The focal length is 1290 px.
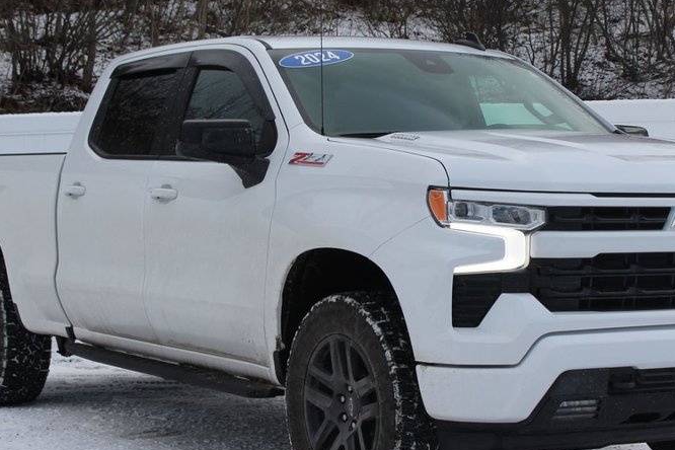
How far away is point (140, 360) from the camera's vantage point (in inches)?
262

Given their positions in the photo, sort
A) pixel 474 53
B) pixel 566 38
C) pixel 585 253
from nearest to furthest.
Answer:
pixel 585 253
pixel 474 53
pixel 566 38

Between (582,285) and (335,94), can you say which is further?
(335,94)

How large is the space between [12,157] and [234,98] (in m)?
2.26

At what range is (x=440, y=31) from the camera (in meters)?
22.0

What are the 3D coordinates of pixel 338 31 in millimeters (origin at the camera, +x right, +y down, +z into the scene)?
(8, -3575, 23921)

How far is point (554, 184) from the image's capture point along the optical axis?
4.48 metres

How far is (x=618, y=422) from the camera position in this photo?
4.51 m

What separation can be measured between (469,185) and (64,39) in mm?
18657

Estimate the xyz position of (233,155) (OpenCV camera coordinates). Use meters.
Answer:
(-0.44, -0.30, 5.52)

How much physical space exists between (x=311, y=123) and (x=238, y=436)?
2.14 m

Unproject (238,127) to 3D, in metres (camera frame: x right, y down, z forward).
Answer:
(-0.41, -0.41, 5.39)

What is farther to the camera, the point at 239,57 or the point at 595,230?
the point at 239,57

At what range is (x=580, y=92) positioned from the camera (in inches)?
897

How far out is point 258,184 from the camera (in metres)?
5.53

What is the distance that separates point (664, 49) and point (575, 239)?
62.6 ft

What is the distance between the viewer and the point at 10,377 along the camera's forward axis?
25.7 ft

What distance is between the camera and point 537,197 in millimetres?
4450

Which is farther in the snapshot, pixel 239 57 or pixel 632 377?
pixel 239 57

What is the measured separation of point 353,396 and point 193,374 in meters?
1.40

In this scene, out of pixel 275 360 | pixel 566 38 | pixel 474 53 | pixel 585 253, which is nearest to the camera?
pixel 585 253

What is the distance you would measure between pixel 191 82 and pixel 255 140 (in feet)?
3.34

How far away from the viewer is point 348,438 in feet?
16.2
